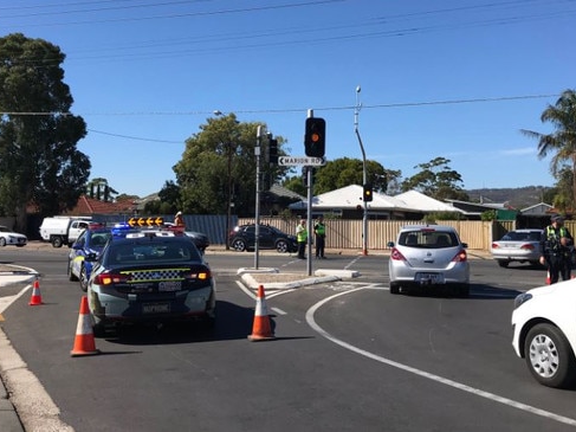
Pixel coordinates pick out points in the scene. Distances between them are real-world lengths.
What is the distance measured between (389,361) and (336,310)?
429 centimetres

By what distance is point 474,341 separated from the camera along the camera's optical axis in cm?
903

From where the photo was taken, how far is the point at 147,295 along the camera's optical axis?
345 inches

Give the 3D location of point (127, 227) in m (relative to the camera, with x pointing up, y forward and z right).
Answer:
(-0.24, 13.09, -3.28)

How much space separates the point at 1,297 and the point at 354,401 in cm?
1073

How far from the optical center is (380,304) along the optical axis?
1286 cm

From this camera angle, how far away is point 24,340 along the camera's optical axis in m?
9.36

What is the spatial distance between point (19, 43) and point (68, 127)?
25.3 ft

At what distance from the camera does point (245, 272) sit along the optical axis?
741 inches

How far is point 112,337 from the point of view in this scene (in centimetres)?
930

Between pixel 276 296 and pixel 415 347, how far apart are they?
229 inches

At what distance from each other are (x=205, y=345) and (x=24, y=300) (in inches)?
266

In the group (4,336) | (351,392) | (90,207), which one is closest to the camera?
(351,392)

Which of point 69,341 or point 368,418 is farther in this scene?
point 69,341

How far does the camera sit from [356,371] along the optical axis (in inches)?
286

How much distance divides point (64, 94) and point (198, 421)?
50.7 meters

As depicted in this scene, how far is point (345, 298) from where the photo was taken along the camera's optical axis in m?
13.7

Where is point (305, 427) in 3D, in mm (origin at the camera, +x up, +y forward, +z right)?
(-1738, 5310, 145)

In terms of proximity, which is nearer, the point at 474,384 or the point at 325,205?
the point at 474,384

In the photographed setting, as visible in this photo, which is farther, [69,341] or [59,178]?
[59,178]

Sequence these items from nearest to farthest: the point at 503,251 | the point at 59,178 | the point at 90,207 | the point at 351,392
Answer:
the point at 351,392
the point at 503,251
the point at 59,178
the point at 90,207

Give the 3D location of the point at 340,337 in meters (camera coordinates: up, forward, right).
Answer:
(-1.74, 9.26, 0.74)

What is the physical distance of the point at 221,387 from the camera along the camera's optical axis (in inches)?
258
